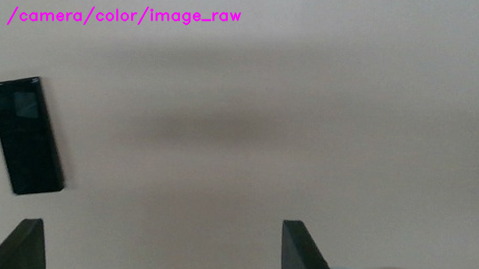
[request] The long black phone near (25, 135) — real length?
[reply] about 15.5 cm
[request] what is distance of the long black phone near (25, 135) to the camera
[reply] about 52.4 cm
